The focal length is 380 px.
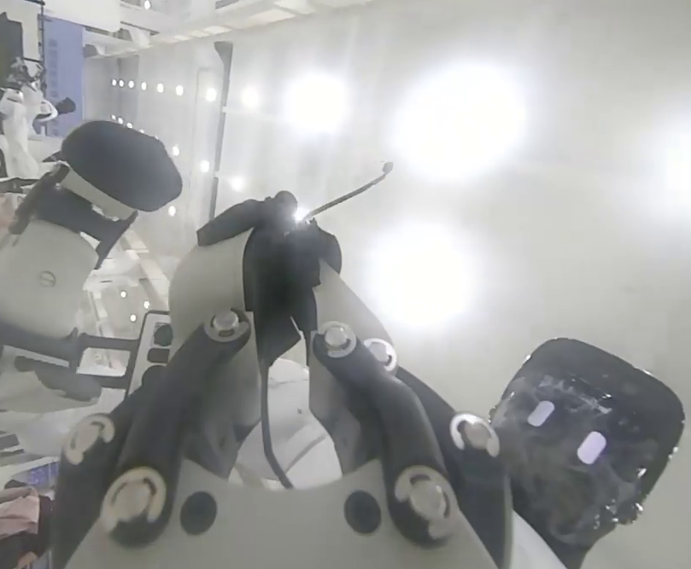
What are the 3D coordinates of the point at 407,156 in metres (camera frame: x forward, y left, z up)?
(4.210, -0.646, 1.440)

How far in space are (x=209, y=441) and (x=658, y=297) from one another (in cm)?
347.1

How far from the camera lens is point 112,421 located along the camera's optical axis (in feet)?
0.24

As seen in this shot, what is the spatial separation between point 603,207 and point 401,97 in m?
2.32

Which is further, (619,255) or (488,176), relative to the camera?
(488,176)

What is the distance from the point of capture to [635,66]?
2.84 m

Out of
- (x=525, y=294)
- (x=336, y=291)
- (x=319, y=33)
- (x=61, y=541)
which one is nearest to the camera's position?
(x=61, y=541)

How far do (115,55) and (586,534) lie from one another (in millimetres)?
7797

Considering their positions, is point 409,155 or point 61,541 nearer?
point 61,541

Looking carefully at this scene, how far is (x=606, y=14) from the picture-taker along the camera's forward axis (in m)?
2.94

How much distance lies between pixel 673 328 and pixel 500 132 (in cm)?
189.8

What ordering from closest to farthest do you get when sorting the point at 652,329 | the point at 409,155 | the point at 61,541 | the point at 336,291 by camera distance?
1. the point at 61,541
2. the point at 336,291
3. the point at 652,329
4. the point at 409,155

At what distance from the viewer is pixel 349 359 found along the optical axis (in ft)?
0.30

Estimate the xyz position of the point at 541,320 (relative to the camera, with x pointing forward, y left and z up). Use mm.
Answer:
(3430, -1541, -255)

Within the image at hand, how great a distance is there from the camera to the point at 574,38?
10.165 feet

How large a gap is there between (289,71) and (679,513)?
6.10 m

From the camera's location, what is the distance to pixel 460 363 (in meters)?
3.96

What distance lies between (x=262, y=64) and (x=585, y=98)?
4.50 meters

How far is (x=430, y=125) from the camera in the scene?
4.00m

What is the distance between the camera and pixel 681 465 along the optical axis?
3004mm

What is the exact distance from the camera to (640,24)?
281.2 centimetres

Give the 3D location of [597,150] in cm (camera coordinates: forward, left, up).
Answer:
(302.7, -181.5, 101.9)

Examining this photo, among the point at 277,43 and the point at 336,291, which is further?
the point at 277,43
